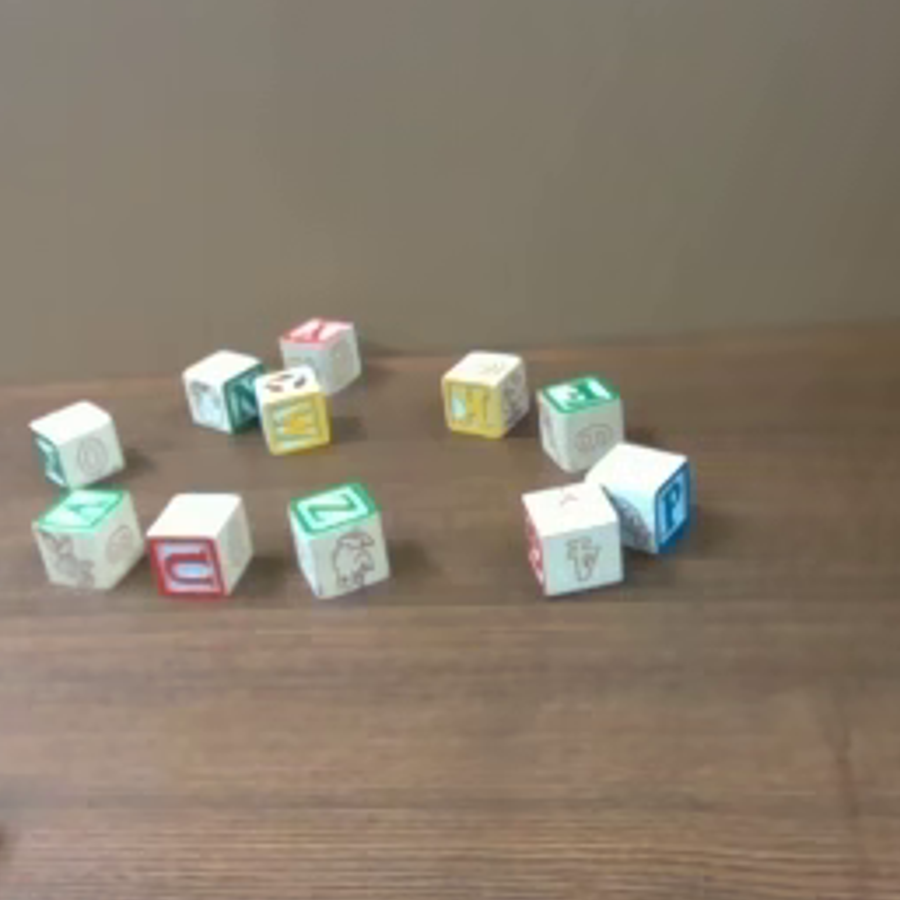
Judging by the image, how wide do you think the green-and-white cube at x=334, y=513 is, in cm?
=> The green-and-white cube at x=334, y=513: about 3.5 centimetres.
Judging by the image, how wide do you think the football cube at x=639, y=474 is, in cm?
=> The football cube at x=639, y=474: about 3.3 centimetres.
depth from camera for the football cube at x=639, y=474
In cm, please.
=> It's 44.2 centimetres away.
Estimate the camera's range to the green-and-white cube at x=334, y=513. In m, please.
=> That's 0.442 metres.
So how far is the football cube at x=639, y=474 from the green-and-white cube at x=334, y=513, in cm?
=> Straight line: 11.9 centimetres.
